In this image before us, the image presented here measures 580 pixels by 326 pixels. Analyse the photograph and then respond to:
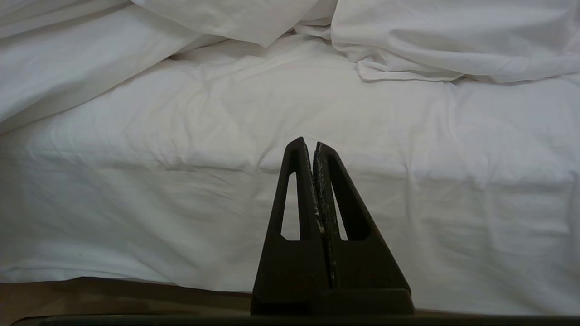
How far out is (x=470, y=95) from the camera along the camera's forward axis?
0.325 m

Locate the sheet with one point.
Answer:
(290, 136)

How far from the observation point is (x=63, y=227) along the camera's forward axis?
1.414 feet

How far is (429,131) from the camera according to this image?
0.300 meters

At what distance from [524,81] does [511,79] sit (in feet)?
0.067

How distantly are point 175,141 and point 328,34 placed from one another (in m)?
0.268

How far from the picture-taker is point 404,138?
29.9cm

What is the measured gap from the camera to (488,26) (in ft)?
0.996

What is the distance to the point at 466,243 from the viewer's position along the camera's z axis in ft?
1.047

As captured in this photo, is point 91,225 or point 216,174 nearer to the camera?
point 216,174

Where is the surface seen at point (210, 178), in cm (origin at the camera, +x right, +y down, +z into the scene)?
(-9.2, 1.6, 32.6)

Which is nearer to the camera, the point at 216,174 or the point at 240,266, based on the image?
the point at 216,174

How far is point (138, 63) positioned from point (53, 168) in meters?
0.163

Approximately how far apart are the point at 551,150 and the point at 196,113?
14.20 inches

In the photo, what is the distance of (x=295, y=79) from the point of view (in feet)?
1.128

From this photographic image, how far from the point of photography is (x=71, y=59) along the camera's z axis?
1.056 feet

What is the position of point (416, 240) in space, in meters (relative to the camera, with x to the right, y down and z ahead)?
(0.139, 0.087, 0.328)

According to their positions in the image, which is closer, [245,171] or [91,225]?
[245,171]
